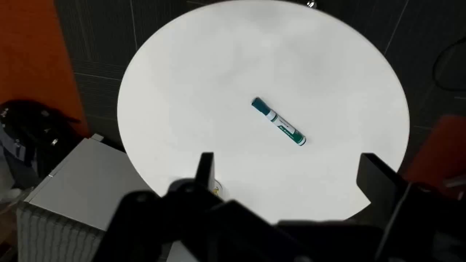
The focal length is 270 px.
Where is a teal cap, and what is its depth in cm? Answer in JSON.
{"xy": [257, 103], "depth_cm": 50.4}
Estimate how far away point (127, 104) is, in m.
0.55
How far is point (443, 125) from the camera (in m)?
1.31
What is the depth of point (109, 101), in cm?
147.5
